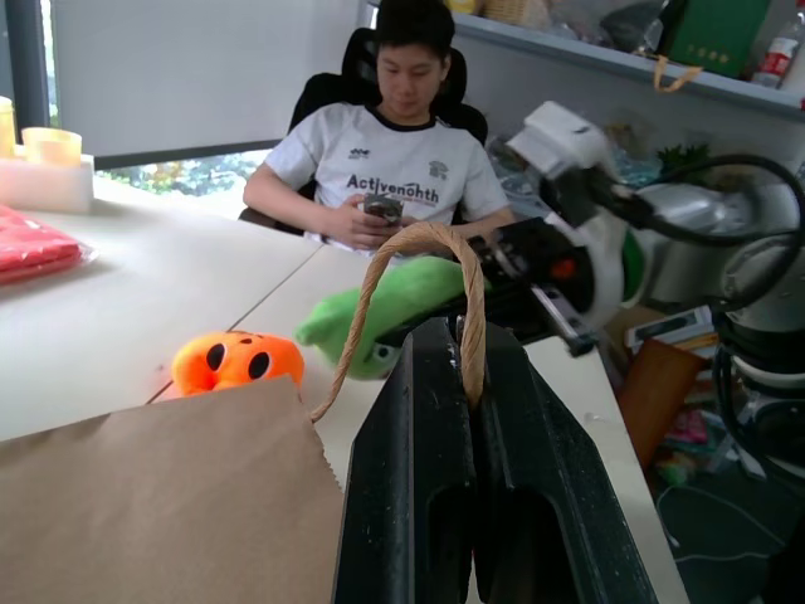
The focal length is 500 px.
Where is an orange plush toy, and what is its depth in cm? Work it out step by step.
Pixel: (237, 363)
Edge pixels: (172, 366), (301, 355)
Span in pixels = sqrt((301 - 172)^2 + (366 - 355)^2) = 129 px
True span: about 9.4 cm
Distance = focal length * true span / span in pixels = 500 * 9.4 / 129 = 36.4 cm
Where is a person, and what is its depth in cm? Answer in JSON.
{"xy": [384, 156], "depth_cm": 107.3}
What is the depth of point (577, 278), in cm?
24.6
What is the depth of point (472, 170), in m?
1.136
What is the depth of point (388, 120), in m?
1.092
